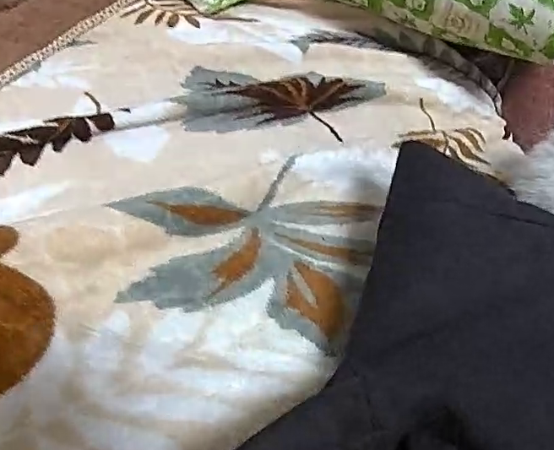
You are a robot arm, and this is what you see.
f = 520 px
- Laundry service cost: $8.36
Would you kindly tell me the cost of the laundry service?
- $8.36
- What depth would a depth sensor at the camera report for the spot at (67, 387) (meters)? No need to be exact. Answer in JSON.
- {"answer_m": 0.19}
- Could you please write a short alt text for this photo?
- A cream blanket with a grey, brown and orange leaf pattern lies partly covered by a dark piece of fabric.
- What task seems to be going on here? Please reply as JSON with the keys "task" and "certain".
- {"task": "possibly handling or folding fabric items", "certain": false}
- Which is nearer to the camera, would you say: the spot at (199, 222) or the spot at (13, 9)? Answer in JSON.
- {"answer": "spot at (199, 222)"}
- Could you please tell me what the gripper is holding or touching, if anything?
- No gripper is clearly visible
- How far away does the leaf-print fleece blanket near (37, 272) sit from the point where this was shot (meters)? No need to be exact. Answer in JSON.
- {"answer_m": 0.22}
